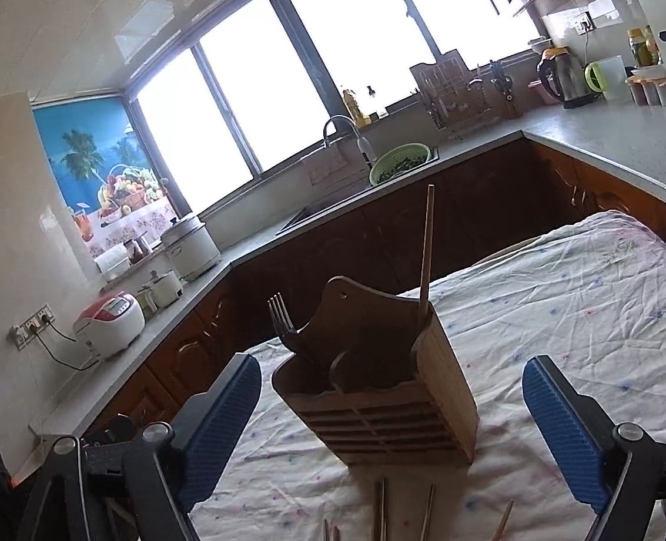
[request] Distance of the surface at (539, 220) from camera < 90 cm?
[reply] no
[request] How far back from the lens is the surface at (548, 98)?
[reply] 134.8 cm
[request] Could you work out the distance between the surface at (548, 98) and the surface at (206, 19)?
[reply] 215.0 cm
